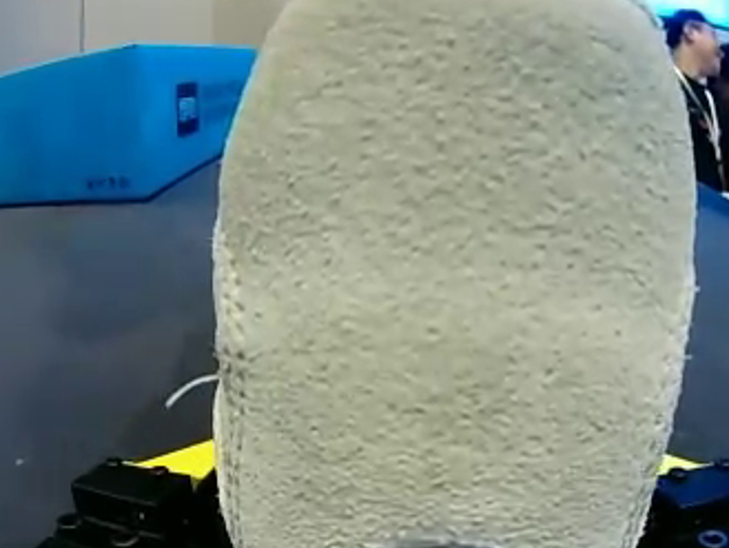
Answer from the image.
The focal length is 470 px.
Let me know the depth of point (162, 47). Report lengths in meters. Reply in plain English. The depth of point (162, 47) is 0.379 meters.
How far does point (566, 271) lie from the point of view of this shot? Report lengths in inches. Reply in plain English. Point (566, 271) lies at roughly 1.9 inches from the camera.
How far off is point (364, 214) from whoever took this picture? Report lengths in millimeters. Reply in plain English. Seen from the camera, point (364, 214) lies at a depth of 51 millimeters.
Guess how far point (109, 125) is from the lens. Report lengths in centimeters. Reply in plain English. The depth of point (109, 125) is 36.3 centimeters.
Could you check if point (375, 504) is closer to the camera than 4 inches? yes
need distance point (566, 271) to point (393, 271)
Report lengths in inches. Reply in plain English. Point (566, 271) and point (393, 271) are 0.8 inches apart.
